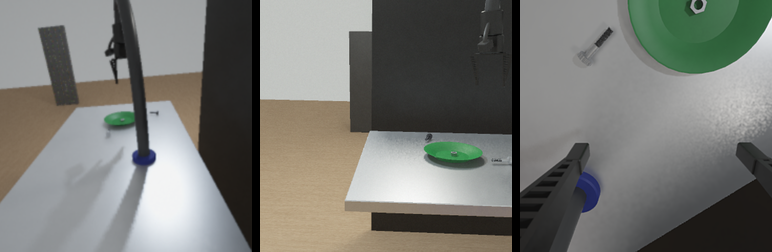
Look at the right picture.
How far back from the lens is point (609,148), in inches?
About 15.6 inches from the camera.
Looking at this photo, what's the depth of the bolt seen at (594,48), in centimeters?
31.5 centimeters.
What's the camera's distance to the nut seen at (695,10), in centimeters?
It's roughly 29.7 centimeters from the lens.
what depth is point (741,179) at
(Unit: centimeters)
Depth: 41.3 centimeters.
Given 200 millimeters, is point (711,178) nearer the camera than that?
no
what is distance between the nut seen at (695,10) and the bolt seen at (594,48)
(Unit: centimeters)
The distance is about 14.9 centimeters.
